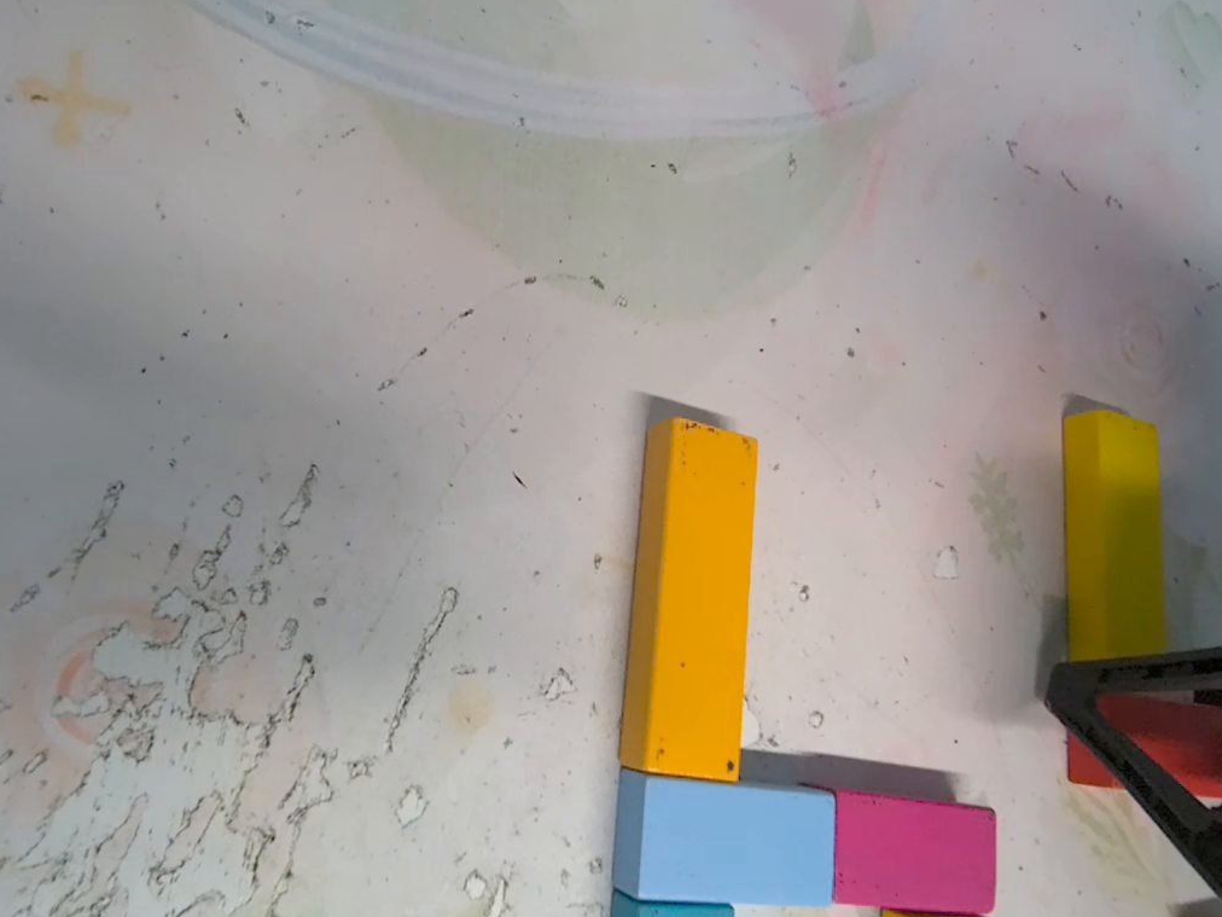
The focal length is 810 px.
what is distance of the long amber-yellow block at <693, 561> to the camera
I'd estimate 220 millimetres.
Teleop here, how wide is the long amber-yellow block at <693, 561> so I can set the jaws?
Roughly 31 millimetres.
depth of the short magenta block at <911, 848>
About 232 millimetres.
